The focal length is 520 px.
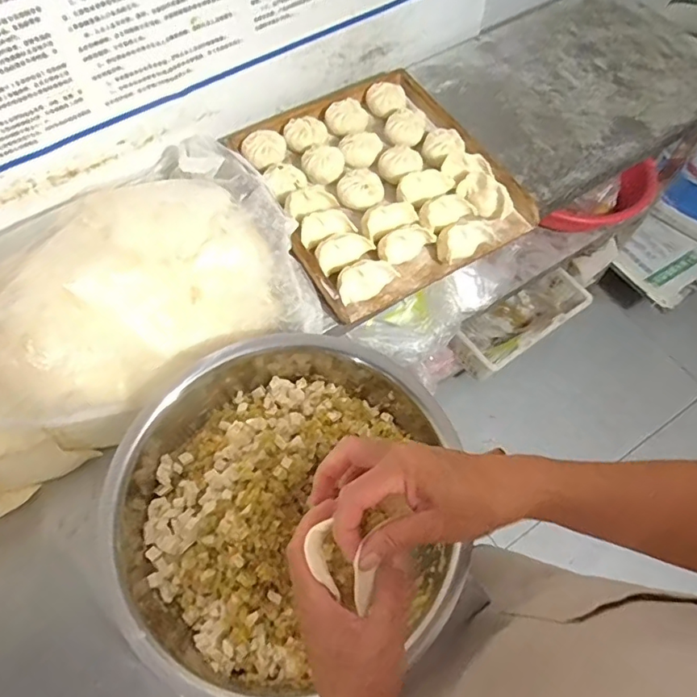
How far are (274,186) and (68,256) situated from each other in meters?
0.313

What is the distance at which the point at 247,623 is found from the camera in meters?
0.529

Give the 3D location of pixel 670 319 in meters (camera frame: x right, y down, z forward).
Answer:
(1.064, -0.095, 1.718)

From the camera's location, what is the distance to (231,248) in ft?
2.359

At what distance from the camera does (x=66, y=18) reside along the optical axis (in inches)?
25.33

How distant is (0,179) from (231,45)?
0.391 metres

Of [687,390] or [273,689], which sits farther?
[687,390]

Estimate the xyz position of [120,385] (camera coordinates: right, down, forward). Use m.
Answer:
(-0.277, 0.045, 0.632)

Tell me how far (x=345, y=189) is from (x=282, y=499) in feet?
1.583

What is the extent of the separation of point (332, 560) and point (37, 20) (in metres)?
0.707

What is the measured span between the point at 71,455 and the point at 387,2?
88.0 cm

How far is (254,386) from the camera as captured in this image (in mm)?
699

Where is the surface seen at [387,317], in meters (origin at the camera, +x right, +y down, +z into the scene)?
(0.080, -0.064, 1.069)

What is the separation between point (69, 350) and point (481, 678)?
540 millimetres

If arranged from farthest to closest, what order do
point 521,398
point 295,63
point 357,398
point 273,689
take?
point 521,398
point 295,63
point 357,398
point 273,689

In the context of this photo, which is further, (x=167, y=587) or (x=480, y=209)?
(x=480, y=209)

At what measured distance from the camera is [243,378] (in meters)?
0.694

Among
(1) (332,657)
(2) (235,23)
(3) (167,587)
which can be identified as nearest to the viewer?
(1) (332,657)

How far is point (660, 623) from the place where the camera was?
13.81 inches

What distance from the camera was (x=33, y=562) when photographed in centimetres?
65.0

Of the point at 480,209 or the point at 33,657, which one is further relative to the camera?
the point at 480,209

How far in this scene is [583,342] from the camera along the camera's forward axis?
5.466 feet

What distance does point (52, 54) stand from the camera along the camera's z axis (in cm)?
66.6
